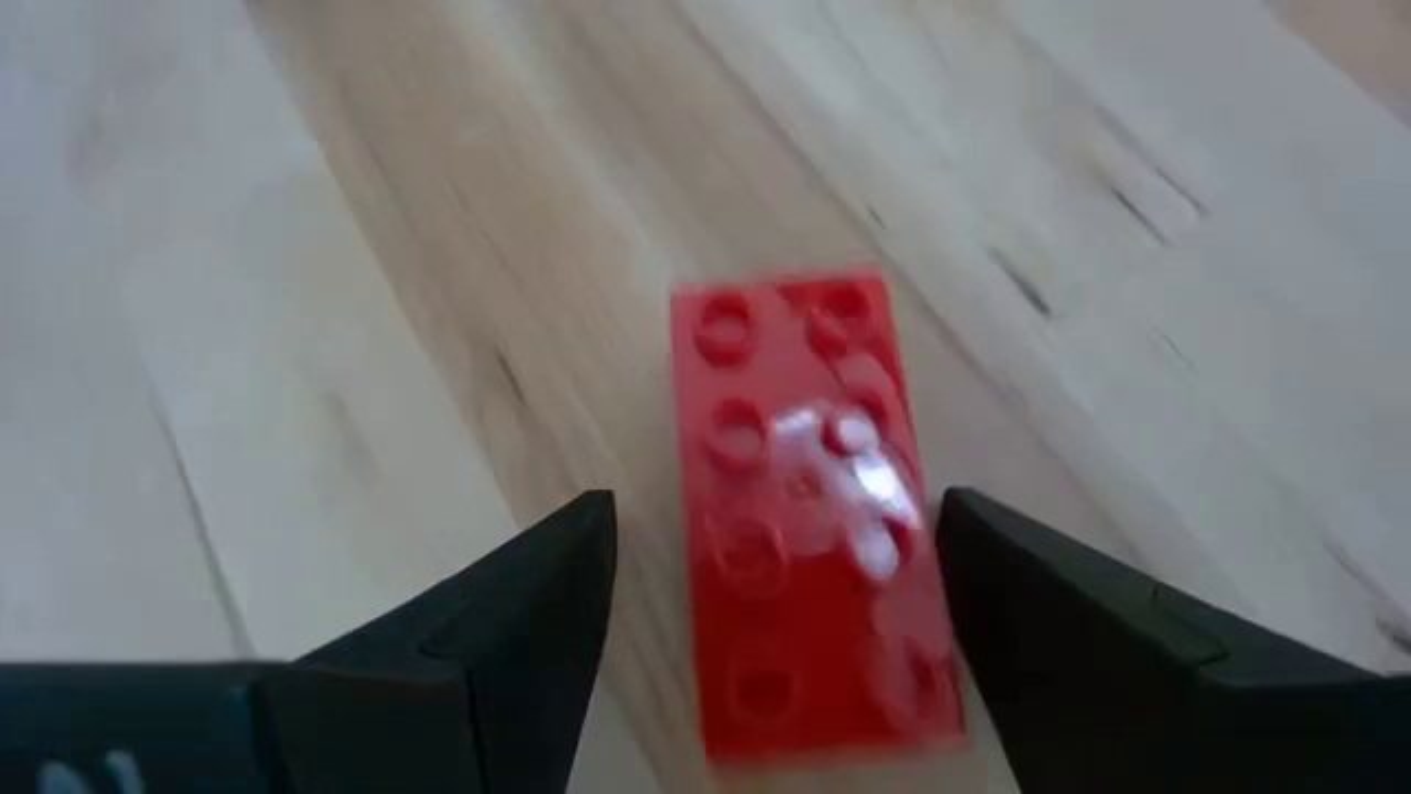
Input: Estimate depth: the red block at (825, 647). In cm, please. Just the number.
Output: 8.8
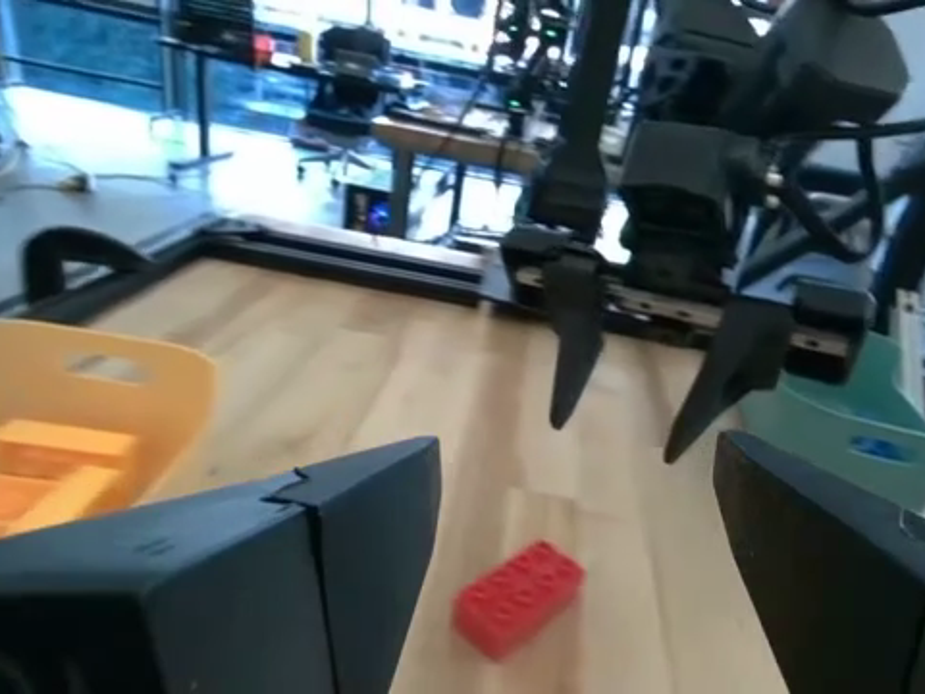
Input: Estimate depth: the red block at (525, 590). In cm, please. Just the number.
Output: 30.5
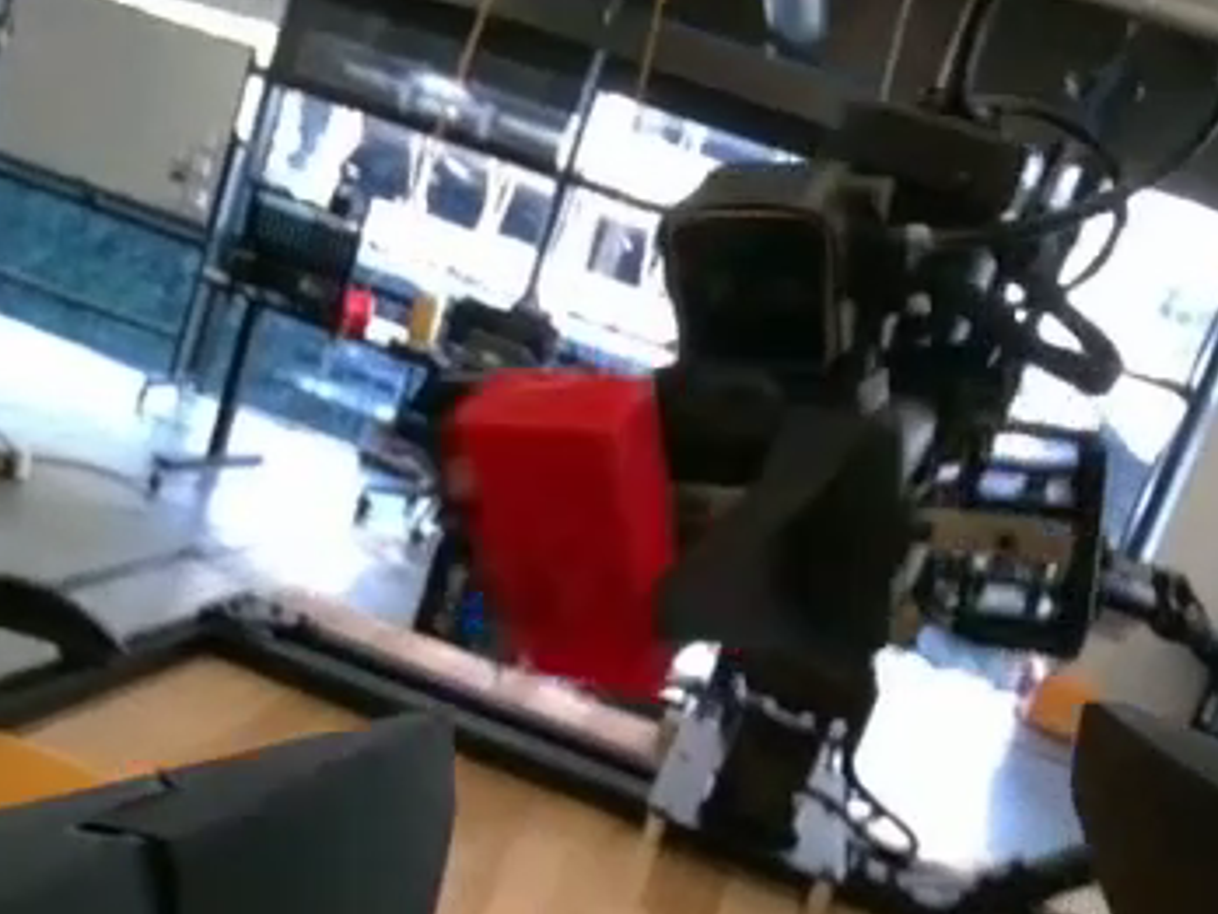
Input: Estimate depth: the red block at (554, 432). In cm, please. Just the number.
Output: 19.9
